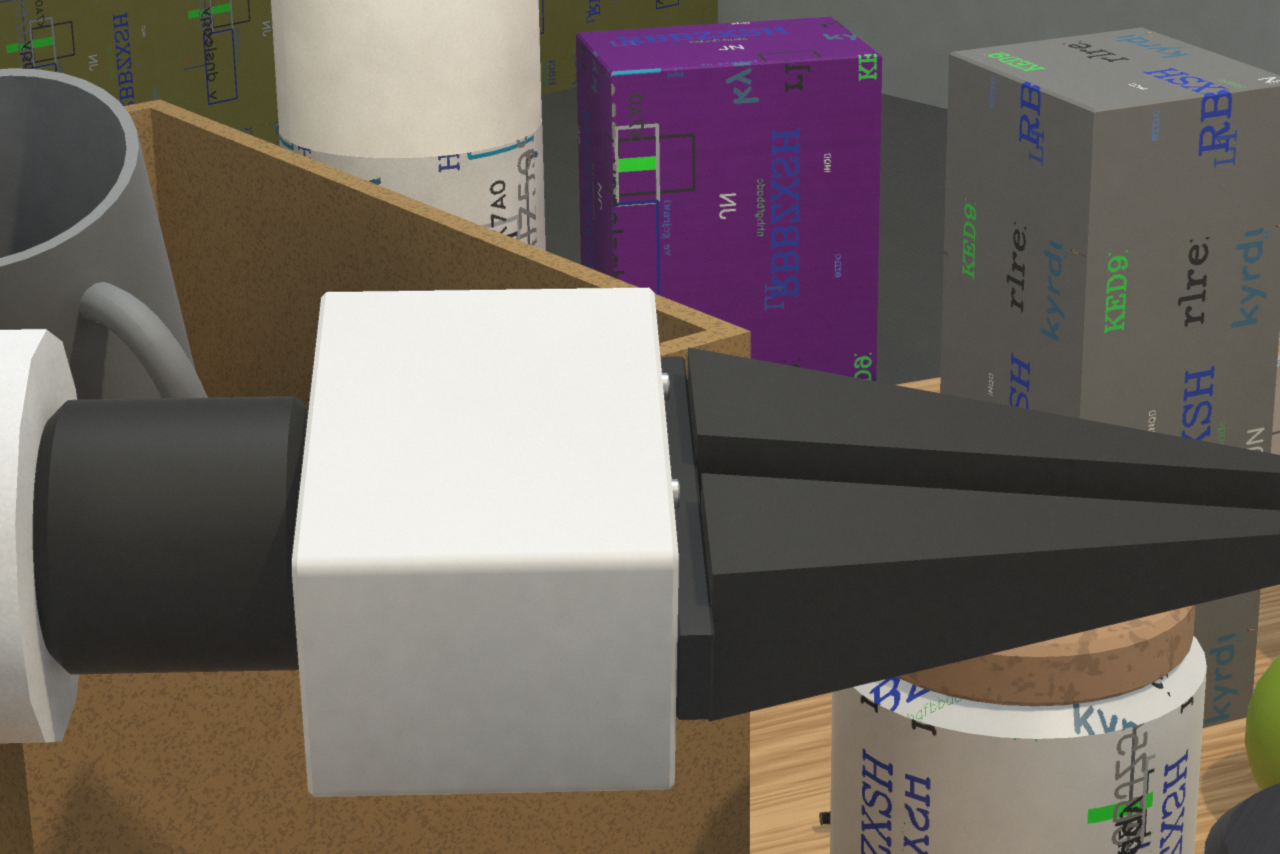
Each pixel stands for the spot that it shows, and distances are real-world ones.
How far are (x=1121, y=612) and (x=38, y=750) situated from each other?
241mm

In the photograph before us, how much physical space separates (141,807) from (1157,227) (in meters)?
0.34

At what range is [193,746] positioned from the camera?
2.006 ft

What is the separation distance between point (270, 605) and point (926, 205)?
342.2 cm

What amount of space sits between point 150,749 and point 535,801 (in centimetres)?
11.3

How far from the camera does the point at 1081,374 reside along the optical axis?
0.78 m

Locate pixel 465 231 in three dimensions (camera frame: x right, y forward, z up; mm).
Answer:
(-48, 761, 54)

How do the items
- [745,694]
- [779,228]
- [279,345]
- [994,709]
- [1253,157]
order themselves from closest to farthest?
[745,694], [994,709], [1253,157], [279,345], [779,228]

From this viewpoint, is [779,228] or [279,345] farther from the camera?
[779,228]

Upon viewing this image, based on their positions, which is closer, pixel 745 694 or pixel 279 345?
pixel 745 694

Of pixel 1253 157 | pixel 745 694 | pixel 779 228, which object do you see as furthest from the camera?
pixel 779 228

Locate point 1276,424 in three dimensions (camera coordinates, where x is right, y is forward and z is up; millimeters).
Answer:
(237, 1032, 1)

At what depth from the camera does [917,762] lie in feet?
2.01

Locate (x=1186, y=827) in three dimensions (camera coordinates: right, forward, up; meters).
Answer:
(0.125, 0.632, -0.091)

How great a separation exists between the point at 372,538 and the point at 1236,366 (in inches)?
16.75

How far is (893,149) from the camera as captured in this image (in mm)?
4109

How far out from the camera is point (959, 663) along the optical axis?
1.973ft

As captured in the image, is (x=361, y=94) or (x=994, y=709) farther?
(x=361, y=94)

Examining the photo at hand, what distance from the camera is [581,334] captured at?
494 mm

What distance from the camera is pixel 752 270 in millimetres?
960

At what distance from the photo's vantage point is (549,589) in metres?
0.44

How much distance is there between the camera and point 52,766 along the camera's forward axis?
0.59m

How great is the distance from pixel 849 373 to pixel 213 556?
0.54 metres
